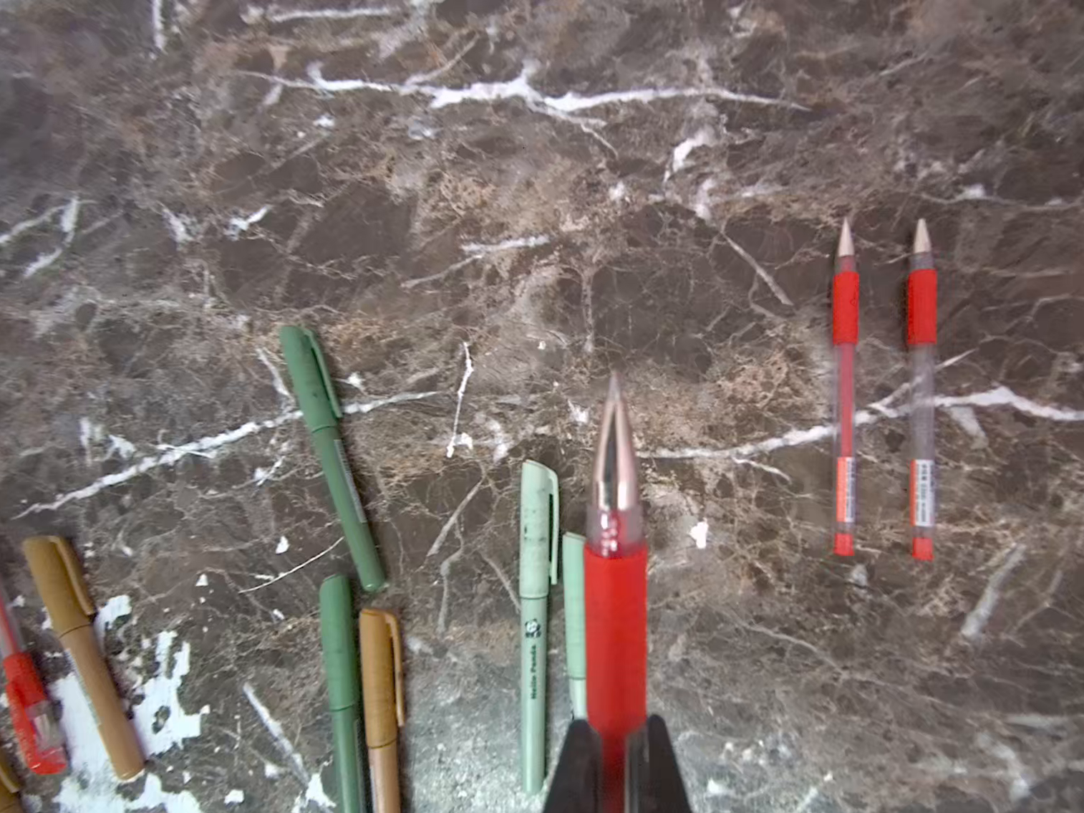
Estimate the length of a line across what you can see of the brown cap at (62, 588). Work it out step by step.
Actual size: about 5.4 cm
Edge pixels: (42, 536), (78, 627)
Size in pixels = sqrt((78 - 42)^2 + (627 - 536)^2) = 98 px
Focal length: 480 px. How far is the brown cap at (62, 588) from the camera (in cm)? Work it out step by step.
Depth = focal length * actual size / size in pixels = 480 * 5.4 / 98 = 26.4 cm
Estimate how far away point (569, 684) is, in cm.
21.3
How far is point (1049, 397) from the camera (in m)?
0.200
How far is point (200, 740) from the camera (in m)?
0.252
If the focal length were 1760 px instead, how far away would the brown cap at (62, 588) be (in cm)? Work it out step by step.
Depth = focal length * actual size / size in pixels = 1760 * 5.4 / 98 = 97.0 cm
